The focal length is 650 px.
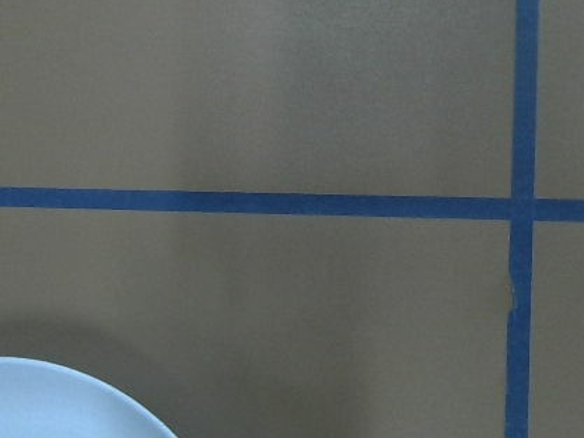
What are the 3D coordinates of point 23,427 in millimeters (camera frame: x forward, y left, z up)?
(302, 129, -100)

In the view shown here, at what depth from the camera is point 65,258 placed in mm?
315

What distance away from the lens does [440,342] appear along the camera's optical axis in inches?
11.62

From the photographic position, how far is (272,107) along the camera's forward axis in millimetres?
311

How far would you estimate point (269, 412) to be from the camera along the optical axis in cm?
30.0

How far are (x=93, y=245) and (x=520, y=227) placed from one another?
20.1cm

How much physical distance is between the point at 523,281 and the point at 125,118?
0.203 metres

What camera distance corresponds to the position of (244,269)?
0.306 meters

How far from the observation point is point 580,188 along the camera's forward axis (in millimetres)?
295

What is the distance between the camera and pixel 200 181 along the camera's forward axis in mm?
311

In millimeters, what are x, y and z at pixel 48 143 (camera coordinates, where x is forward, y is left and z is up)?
(320, 121, 38)

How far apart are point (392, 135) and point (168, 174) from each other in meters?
0.108

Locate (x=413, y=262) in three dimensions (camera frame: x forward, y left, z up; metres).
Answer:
(0.299, -0.056, -0.020)

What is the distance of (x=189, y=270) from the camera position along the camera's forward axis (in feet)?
1.012

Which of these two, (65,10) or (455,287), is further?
(65,10)

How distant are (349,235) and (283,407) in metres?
0.086

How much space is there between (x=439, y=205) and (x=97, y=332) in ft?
0.571

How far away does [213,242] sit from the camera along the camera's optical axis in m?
0.309

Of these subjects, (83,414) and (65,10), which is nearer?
(83,414)

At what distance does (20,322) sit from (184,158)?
11.5 cm
